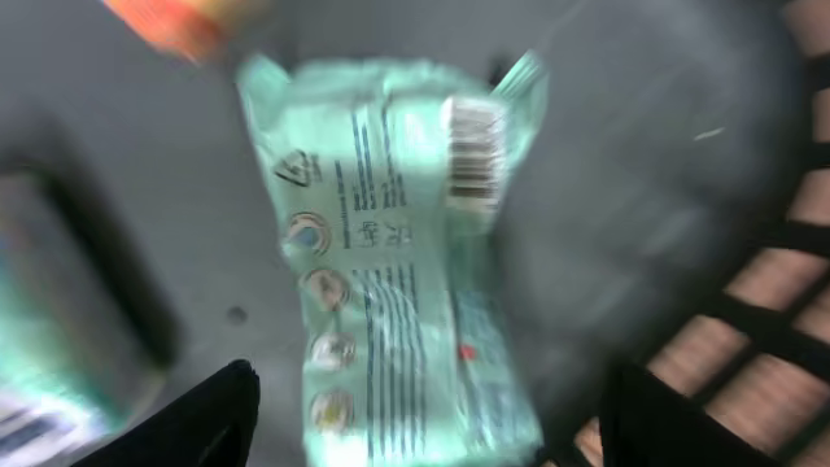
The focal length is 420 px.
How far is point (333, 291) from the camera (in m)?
0.117
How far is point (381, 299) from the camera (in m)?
0.118
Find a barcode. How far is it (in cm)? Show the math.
Pixel: (476, 114)
Opposite edges: (477, 99), (477, 210)
Size in pixels = 210 - 99 = 111 px
Physical size ≈ 3.0 cm
Distance = focal length · physical size / size in pixels = 420 · 3.0 / 111 = 11.4 cm
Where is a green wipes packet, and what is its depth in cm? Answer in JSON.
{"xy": [393, 142], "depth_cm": 10.9}
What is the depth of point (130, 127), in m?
0.122
